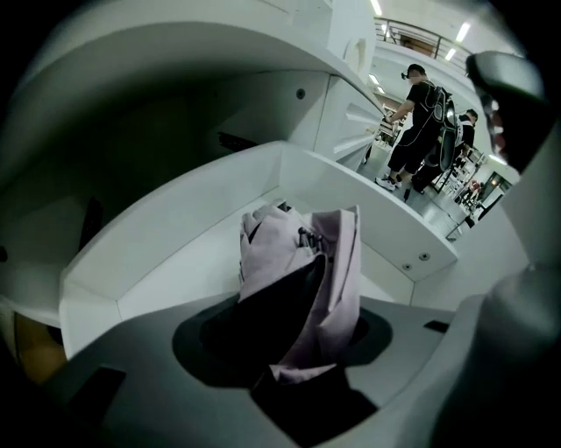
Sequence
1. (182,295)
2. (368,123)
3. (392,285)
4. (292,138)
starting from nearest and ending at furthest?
(182,295) < (392,285) < (292,138) < (368,123)

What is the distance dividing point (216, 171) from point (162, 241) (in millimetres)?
97

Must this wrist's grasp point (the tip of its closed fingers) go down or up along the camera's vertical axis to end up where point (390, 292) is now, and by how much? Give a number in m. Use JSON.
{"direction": "down", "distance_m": 0.039}

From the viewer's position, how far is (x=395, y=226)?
0.135 metres

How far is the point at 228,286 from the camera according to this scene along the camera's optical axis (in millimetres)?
121

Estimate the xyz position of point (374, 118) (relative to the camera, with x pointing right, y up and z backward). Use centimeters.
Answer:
(32.3, 36.6, -33.0)

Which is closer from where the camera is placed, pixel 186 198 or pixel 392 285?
pixel 186 198

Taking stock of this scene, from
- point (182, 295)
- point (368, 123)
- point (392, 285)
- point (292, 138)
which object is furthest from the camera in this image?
point (368, 123)

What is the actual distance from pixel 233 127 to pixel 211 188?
8.03 inches

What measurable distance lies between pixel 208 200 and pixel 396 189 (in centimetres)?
205.0

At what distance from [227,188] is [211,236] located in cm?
6.2

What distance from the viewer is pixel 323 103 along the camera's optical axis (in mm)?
136

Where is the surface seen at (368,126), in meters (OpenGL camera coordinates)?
(0.278, 0.313, -0.322)

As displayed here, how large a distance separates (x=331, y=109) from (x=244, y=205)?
192 millimetres

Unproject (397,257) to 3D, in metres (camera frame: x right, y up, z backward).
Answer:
(0.163, -0.048, -0.148)

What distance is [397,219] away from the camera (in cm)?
13.0

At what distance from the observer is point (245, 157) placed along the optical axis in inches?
5.80

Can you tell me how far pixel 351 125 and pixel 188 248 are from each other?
36.4cm

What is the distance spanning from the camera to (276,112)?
16.9 cm

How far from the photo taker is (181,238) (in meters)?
0.132

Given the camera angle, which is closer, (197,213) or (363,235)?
(197,213)

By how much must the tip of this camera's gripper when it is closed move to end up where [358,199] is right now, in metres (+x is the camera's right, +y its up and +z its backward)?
(0.088, 0.083, -0.040)

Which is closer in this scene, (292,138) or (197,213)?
(197,213)

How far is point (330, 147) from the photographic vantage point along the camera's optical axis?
21.3 cm

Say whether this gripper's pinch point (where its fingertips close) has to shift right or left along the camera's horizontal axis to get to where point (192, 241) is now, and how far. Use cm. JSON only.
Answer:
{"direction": "left", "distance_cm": 11.8}

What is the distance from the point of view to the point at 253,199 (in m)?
0.193

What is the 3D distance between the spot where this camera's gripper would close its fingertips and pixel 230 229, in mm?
99
